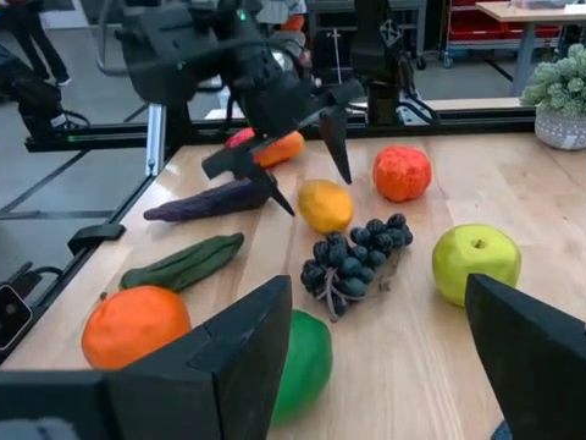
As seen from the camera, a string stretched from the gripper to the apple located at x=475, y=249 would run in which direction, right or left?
Right.
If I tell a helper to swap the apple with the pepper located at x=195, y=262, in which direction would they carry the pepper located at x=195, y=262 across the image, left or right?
Right.
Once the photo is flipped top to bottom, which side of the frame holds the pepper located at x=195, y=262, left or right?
Left.
